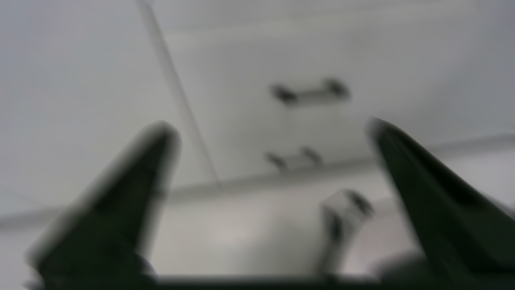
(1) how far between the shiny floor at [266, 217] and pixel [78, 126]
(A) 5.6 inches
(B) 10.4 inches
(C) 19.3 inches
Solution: (C)
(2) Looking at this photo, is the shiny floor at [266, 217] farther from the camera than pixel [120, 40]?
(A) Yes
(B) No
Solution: (A)
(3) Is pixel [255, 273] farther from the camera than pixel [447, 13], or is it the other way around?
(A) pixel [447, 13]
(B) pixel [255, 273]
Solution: (B)
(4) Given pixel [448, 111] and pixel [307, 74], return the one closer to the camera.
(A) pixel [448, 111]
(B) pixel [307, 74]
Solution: (B)
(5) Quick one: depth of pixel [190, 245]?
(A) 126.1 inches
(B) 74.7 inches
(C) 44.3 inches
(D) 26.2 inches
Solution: (D)
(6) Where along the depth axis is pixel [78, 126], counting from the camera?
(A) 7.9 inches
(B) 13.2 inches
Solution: (B)
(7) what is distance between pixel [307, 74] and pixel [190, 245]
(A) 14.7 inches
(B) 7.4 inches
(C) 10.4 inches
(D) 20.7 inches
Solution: (D)
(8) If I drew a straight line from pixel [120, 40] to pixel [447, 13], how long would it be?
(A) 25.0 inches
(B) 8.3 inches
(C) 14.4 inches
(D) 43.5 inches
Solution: (C)
